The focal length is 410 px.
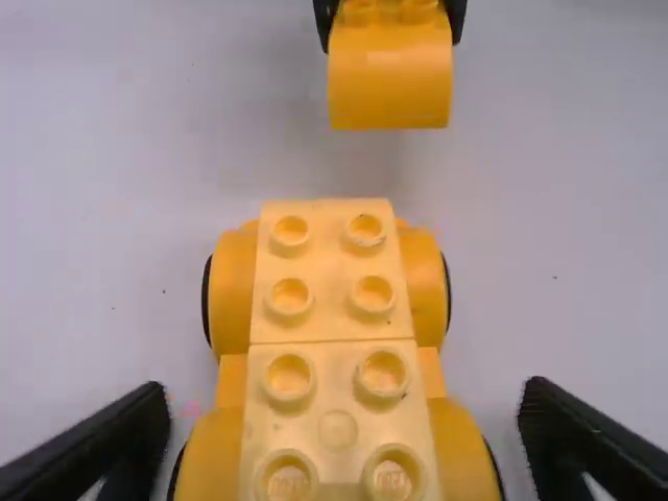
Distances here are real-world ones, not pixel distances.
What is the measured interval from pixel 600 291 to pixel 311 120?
0.132m

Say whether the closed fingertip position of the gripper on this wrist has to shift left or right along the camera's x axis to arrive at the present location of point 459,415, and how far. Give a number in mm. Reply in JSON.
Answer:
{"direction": "right", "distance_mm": 21}

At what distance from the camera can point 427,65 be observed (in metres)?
0.108

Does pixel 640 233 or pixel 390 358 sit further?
pixel 640 233

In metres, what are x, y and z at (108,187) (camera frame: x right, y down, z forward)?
(-0.088, -0.025, 0.152)

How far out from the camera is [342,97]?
0.113 meters

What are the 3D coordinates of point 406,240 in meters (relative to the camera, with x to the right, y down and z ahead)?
(0.016, -0.003, 0.100)

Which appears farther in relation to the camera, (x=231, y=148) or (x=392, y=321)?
(x=231, y=148)

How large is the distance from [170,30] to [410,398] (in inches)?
9.49

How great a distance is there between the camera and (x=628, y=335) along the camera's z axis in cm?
12.5

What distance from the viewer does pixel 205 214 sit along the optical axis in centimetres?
14.7

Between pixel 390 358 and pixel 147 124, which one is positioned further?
pixel 147 124

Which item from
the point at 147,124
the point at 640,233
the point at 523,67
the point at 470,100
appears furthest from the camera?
the point at 523,67

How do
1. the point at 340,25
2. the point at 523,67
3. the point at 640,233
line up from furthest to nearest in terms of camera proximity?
the point at 523,67, the point at 640,233, the point at 340,25

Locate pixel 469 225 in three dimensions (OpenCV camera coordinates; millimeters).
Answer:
(46, -10, 149)

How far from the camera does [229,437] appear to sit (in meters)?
0.071

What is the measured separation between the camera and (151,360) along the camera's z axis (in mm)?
114

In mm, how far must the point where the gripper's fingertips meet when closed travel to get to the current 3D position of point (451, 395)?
34

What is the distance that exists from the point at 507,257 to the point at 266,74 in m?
0.146

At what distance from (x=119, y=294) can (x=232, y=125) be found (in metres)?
0.088

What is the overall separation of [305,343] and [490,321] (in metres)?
0.073

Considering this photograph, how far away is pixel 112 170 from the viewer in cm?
15.8

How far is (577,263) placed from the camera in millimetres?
141

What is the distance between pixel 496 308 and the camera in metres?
0.129

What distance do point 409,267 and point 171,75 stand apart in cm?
16.9

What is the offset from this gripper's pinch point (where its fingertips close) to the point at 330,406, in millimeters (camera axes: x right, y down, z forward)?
(-3, -9, -26)

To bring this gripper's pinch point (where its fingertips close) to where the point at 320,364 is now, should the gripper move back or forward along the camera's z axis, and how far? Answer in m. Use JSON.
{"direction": "back", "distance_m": 0.022}
